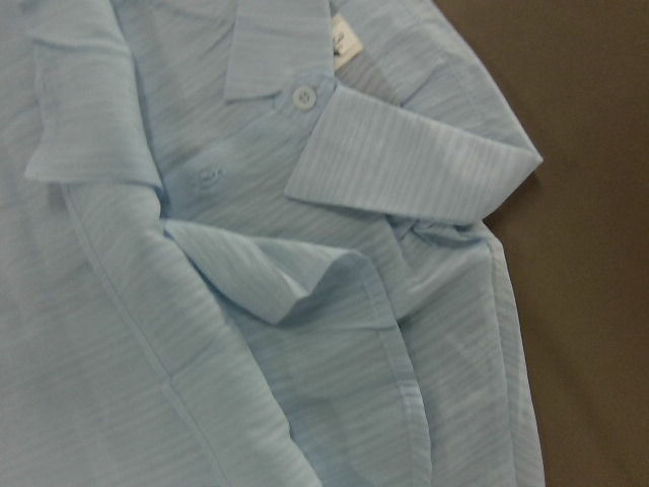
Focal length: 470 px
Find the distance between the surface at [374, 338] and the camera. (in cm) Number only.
22.7
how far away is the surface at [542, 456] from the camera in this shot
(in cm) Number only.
21.1
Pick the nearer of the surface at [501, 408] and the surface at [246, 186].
surface at [501, 408]
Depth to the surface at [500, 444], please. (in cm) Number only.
21.4
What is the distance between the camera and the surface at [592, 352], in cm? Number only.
21.2
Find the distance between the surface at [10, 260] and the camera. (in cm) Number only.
27.2
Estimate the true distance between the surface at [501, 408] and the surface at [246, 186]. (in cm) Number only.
16.5
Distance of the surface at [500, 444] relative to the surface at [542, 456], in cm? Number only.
1.8
